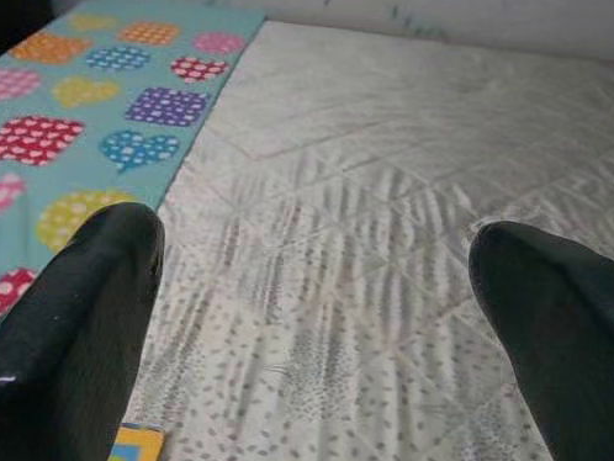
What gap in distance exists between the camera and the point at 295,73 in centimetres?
106.8

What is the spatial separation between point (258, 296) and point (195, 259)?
0.096 m

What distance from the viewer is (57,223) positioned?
0.632 m

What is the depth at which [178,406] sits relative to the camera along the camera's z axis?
0.472 meters

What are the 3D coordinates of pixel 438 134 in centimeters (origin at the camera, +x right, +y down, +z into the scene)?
(24.0, -17.5, 92.4)

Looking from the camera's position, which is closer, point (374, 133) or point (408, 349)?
point (408, 349)

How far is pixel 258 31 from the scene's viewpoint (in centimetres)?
123.1

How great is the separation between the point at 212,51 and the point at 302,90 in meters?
0.249

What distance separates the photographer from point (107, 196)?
68.3 cm

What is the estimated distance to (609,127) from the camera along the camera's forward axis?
3.373ft

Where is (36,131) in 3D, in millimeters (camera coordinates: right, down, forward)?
(-435, -159, 783)

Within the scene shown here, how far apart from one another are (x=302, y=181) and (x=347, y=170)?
0.080m

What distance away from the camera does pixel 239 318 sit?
1.819 ft

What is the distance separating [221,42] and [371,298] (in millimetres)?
790

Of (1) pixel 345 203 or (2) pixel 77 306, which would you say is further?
(1) pixel 345 203

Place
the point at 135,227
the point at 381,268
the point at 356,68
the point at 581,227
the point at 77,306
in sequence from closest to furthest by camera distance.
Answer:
the point at 77,306, the point at 135,227, the point at 381,268, the point at 581,227, the point at 356,68

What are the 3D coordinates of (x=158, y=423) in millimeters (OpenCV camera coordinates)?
(-135, 174, 457)

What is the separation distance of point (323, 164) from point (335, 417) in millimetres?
431

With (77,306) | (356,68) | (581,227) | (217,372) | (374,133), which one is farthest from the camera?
(356,68)

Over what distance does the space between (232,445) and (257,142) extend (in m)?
0.513

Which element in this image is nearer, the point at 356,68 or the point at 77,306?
the point at 77,306

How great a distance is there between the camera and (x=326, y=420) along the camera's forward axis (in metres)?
0.475

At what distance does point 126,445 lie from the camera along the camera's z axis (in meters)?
0.431
